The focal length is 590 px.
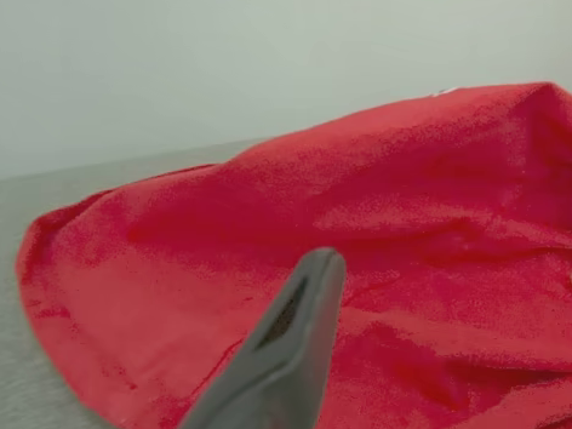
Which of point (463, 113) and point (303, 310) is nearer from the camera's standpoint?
point (303, 310)

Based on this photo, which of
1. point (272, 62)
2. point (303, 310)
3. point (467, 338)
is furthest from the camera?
point (272, 62)

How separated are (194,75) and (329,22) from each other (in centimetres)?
13.9

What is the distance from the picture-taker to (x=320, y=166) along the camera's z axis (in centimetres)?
23.1

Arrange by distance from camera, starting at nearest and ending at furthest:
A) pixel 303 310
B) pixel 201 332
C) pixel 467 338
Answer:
pixel 303 310 < pixel 467 338 < pixel 201 332

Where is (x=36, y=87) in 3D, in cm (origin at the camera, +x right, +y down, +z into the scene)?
(-20.3, -10.7, 56.7)

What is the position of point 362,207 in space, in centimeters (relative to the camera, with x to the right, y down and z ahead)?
(3.0, -0.3, 23.9)

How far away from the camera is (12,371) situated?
0.240 meters

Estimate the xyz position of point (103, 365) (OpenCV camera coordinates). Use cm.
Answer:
(-6.2, 5.3, 23.1)

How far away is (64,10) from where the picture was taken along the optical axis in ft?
1.786

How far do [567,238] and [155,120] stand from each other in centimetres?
44.8

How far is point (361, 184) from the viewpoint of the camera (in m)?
0.234

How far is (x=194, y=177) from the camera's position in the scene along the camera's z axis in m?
0.253

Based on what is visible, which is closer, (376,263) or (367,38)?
(376,263)

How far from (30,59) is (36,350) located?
374 millimetres

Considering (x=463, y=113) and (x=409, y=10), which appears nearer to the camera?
(x=463, y=113)

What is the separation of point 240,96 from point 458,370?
18.16 inches

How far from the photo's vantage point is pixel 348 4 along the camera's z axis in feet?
1.962

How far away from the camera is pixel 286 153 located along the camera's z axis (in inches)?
9.20

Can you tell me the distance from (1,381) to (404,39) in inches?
20.17

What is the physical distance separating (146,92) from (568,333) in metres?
0.473

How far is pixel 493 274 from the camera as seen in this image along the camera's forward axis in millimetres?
240

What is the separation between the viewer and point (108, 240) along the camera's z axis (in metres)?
0.283
